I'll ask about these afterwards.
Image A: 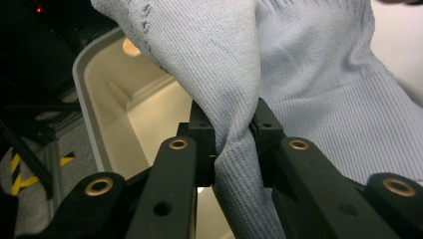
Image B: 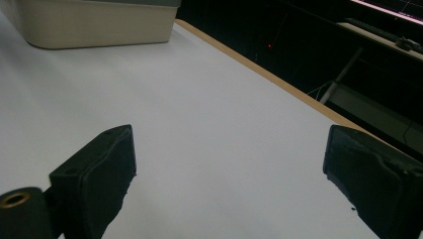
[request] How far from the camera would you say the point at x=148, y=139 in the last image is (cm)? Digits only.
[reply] 23.8
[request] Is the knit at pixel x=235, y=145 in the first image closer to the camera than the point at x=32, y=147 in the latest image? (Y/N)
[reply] Y
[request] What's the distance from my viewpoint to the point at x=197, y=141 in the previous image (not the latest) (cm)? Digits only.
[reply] 8.6
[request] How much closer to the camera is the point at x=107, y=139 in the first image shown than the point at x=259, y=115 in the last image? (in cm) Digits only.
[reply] 15.8
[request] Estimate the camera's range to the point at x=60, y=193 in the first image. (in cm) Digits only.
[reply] 110.2
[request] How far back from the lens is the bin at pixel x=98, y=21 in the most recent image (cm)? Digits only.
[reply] 33.3
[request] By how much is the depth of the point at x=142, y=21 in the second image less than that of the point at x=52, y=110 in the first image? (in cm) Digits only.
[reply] 79.0
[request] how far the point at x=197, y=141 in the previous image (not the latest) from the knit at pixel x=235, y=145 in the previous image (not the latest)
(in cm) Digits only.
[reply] 1.5
